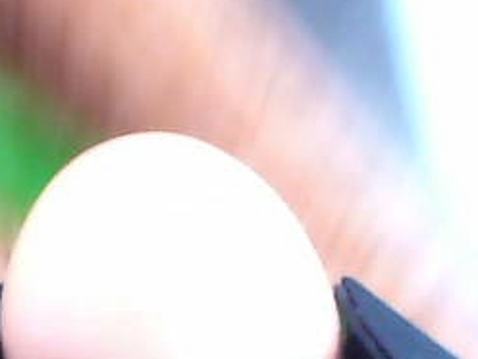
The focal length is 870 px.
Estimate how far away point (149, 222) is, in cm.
10.3
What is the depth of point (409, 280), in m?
0.215
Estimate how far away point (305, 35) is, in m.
0.293
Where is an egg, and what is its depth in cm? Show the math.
Position in the image: (172, 334)
Endpoints: (2, 345), (338, 345)
Size in the image = 338 - 2 = 336 px
Physical size ~ 4.0 cm
Distance from the camera = focal length * physical size / size in the image = 870 * 4.0 / 336 = 10.4 cm
